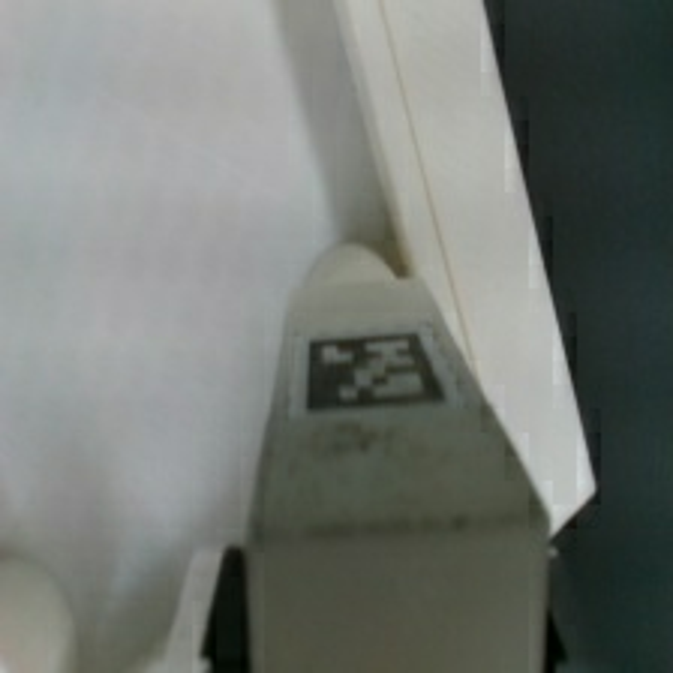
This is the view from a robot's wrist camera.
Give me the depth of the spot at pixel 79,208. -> 12.9 centimeters
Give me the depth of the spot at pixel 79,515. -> 13.9 centimeters
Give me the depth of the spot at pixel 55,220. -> 12.9 centimeters
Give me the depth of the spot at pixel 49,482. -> 13.7 centimeters
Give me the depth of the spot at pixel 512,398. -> 11.6 centimeters
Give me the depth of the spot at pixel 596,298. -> 14.4 centimeters
